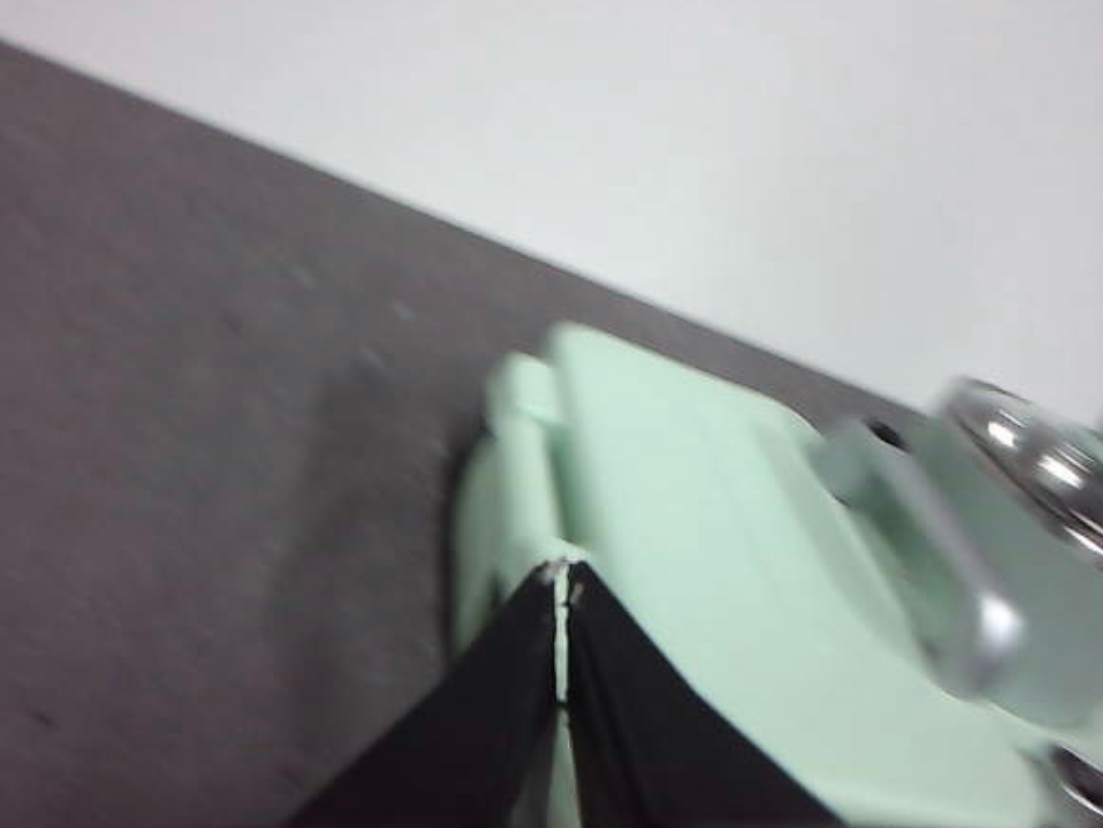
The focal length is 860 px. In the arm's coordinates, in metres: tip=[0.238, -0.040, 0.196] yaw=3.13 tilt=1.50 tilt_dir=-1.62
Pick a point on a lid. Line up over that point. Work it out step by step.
Lid: pixel (1088, 479)
Where the gripper would land: below the picture
Gap right in the picture ≈ 0.280 m
Gap up in the picture ≈ 0.248 m
Picture right, in the arm's axes = (cos(yaw), sin(yaw)) = (cos(3.13), sin(3.13)) = (-1.000, 0.012)
Picture up, in the arm's axes = (-sin(yaw), cos(yaw)) = (-0.012, -1.000)
Move = gap right × picture right + gap up × picture up = 0.280 × (-1.000, 0.012) + 0.248 × (-0.012, -1.000) = (-0.283, -0.245) m
Goal = tip + move = (0.238, -0.040) + (-0.283, -0.245) = (-0.045, -0.285) m
Length of the move = √((-0.283)² + (-0.245)²) = 0.374 m
Already lined up (within 0.02 m)? 0.374 ≥ 0.02, so no
